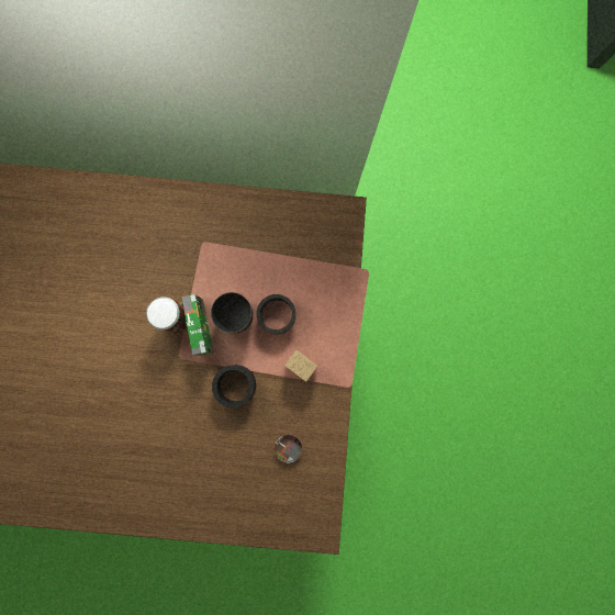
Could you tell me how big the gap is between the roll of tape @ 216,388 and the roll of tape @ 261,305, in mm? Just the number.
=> 101
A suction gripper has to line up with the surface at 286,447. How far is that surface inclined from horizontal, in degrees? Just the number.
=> 0
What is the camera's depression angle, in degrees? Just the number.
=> 83
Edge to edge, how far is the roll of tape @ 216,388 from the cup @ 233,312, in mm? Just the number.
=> 74
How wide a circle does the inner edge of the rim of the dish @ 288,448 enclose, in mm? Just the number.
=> 63
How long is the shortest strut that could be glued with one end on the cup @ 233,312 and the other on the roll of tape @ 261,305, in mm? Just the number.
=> 8
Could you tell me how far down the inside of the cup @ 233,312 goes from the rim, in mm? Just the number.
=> 79
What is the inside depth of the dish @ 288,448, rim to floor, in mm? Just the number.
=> 13
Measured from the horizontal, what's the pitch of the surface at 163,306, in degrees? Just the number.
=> 0
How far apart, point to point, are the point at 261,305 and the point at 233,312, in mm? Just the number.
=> 88
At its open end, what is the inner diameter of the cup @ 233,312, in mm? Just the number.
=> 92
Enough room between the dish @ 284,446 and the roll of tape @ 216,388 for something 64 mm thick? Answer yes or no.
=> yes
